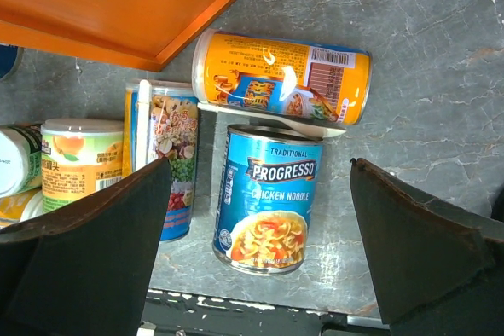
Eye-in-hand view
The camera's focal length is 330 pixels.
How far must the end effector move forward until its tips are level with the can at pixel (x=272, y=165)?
The can at pixel (x=272, y=165): 0.059 m.
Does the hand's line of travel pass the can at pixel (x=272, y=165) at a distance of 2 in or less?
nope
